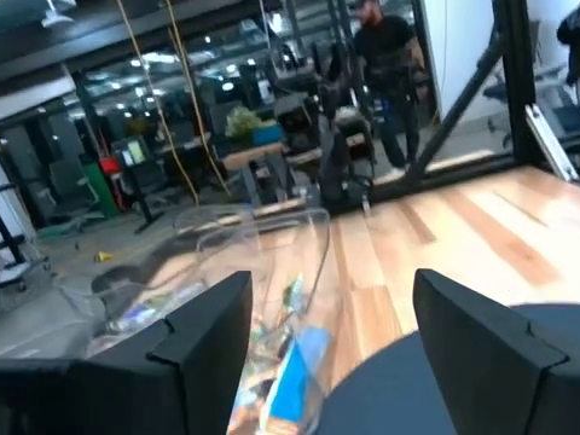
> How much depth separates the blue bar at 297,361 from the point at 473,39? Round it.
2.8 meters
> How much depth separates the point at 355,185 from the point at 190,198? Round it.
3.6 meters
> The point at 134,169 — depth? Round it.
4.3 meters
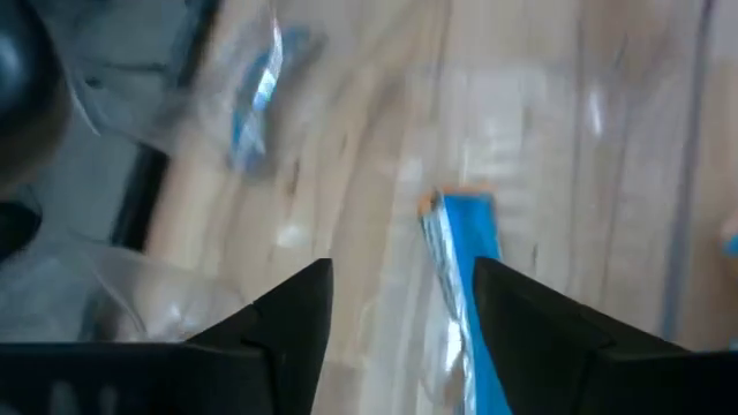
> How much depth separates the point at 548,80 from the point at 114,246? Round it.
0.1 meters
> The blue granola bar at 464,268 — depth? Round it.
0.2 meters
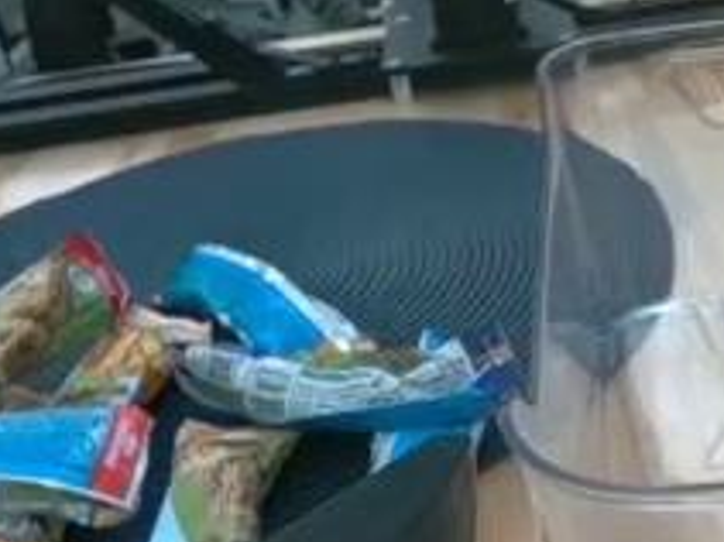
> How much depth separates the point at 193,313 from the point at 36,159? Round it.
0.2 meters
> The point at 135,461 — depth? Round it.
0.4 meters
